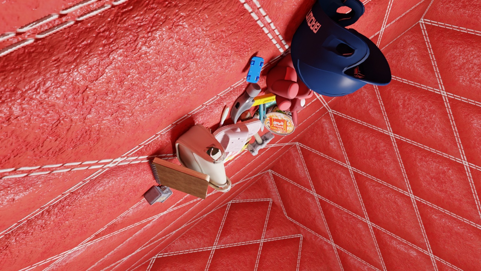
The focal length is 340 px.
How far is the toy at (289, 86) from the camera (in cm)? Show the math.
Opposite edges: (267, 74), (297, 125)
Physical size across the line of sight ≈ 17.7 cm
Apparent size = √((297 − 267)² + (125 − 74)²) = 59 px
Distance from the camera = focal length × physical size / apparent size = 340 × 17.7 / 59 = 102.0 cm
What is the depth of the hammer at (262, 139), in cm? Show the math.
Opposite edges: (256, 113), (243, 150)
Physical size across the line of sight ≈ 14.6 cm
Apparent size = √((256 − 243)² + (150 − 113)²) = 39 px
Distance from the camera = focal length × physical size / apparent size = 340 × 14.6 / 39 = 127.3 cm
